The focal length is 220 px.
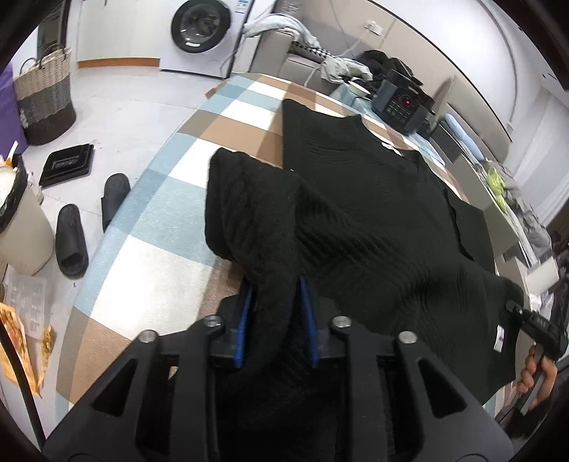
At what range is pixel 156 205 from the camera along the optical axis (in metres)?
0.15

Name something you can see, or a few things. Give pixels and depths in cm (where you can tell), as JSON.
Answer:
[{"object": "black knit sweater", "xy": [355, 198], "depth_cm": 21.3}, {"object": "checked cloth", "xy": [149, 227], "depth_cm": 13.9}, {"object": "washing machine", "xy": [202, 32]}, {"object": "woven basket", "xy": [44, 95]}, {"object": "black appliance", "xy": [402, 105], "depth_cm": 75.8}, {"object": "bin", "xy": [17, 220]}]

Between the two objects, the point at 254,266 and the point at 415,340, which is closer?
the point at 415,340

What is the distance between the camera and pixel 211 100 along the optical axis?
0.27m

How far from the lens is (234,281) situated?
0.14 metres

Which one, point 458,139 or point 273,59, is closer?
point 273,59

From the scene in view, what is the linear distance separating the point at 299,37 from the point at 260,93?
4.421 ft

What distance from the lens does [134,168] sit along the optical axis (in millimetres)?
732

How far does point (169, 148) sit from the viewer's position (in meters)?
0.19

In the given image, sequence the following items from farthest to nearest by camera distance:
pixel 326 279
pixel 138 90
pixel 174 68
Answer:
pixel 174 68, pixel 138 90, pixel 326 279

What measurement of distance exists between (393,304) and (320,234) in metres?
0.08

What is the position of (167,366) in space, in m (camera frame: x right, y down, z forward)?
(-0.041, 0.053, 0.060)

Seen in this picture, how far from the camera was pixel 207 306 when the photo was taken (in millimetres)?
125

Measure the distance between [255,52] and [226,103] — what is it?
4.375 feet

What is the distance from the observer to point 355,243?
15.3cm

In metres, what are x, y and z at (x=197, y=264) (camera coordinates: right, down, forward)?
(-0.054, 0.028, 0.138)

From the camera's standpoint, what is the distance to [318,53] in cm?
122.7

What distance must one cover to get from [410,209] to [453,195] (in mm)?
247
